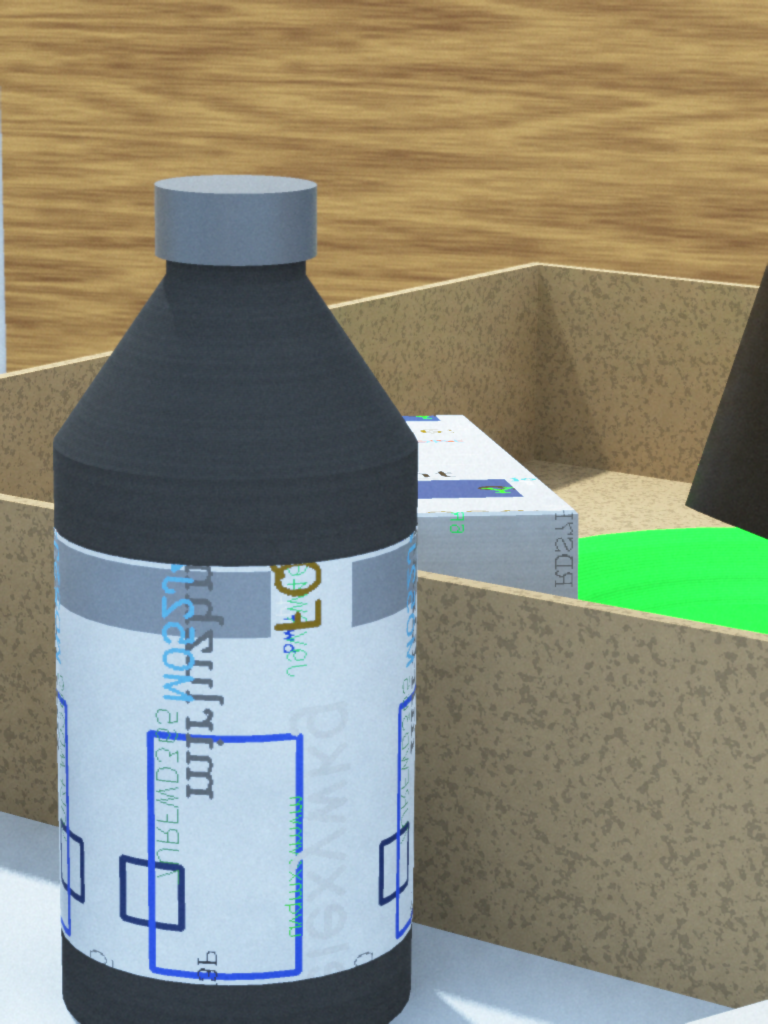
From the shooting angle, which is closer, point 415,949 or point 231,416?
point 231,416

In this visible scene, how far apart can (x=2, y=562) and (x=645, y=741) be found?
169mm

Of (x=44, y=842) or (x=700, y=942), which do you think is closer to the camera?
(x=700, y=942)

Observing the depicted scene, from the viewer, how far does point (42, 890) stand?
23.49 inches

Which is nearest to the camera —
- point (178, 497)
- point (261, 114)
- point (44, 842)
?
point (178, 497)

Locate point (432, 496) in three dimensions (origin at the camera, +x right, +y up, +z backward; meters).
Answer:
(0.011, 0.004, -0.631)

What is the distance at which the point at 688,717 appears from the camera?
0.533 metres

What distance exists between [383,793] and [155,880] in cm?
4.5

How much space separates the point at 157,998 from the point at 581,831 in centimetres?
9.4

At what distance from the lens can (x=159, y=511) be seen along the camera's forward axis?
49.1 centimetres

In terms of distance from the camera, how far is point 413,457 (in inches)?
20.24

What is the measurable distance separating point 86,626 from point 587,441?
514 mm

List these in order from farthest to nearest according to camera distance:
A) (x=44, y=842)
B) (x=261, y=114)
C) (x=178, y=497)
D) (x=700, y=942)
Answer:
(x=261, y=114), (x=44, y=842), (x=700, y=942), (x=178, y=497)

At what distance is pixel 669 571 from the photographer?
815 millimetres

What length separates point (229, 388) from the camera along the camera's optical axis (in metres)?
0.494

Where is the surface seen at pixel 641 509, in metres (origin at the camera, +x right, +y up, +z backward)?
(0.087, 0.001, -0.940)

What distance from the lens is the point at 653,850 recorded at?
54.3 centimetres

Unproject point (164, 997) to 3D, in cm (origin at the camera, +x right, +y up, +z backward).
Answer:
(-4.1, -9.0, -51.3)

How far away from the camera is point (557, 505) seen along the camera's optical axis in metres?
0.616

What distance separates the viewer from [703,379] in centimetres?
97.0

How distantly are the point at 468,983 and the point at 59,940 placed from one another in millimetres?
86

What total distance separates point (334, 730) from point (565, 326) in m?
0.510
